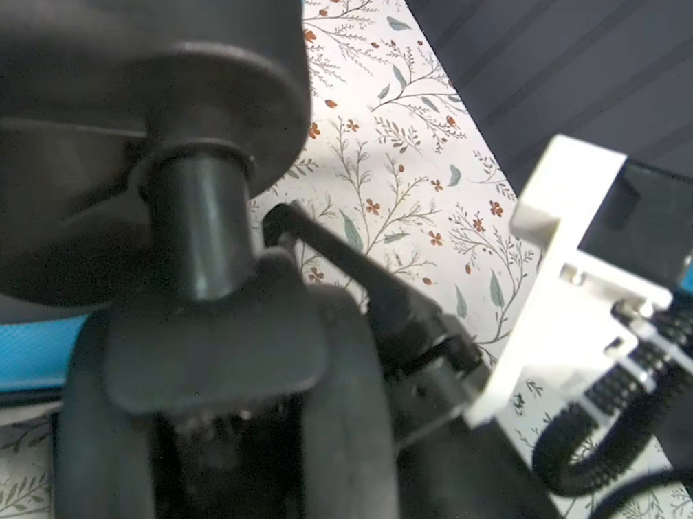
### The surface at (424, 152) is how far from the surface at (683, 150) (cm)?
My estimate is 21.1 cm.

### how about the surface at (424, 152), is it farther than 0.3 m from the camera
Yes.

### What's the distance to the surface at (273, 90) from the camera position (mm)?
Its depth is about 63 mm.

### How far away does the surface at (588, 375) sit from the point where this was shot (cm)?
Approximately 17.6 cm.

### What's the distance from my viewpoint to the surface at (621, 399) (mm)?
Maybe 169 mm.

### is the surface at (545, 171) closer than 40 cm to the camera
Yes.

